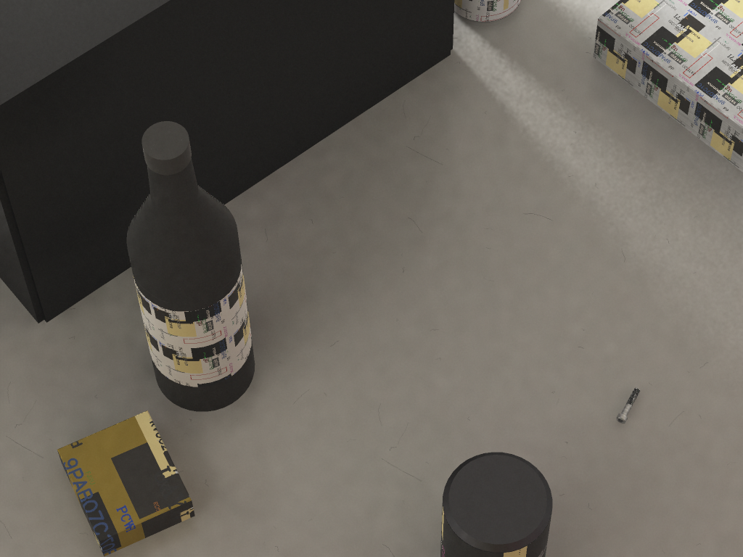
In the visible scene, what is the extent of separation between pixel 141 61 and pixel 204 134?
0.132 m

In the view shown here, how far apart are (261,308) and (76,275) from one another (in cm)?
14.4

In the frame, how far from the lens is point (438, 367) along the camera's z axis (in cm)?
155.2

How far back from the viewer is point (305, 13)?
1512 mm

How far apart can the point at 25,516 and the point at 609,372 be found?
447 millimetres

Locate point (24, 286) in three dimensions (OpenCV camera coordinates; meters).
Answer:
(-0.261, 0.006, 1.538)

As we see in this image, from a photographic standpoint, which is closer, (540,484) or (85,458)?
(540,484)

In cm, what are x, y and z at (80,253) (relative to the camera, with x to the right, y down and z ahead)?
(-21.9, -1.9, 153.9)

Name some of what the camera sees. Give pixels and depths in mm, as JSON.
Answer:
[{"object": "can", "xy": [495, 508], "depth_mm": 1371}, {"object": "bottle", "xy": [189, 281], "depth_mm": 1375}]

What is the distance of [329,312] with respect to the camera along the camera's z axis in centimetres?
157.8

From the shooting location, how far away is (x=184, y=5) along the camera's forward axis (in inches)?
55.28

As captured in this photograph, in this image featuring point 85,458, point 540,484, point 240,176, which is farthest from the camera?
point 240,176

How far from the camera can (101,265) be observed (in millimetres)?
1570

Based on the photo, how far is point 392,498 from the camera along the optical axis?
1496 mm

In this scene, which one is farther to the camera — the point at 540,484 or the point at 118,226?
the point at 118,226

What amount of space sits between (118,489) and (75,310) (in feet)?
0.571

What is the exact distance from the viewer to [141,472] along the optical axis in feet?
4.851

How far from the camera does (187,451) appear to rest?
1518mm
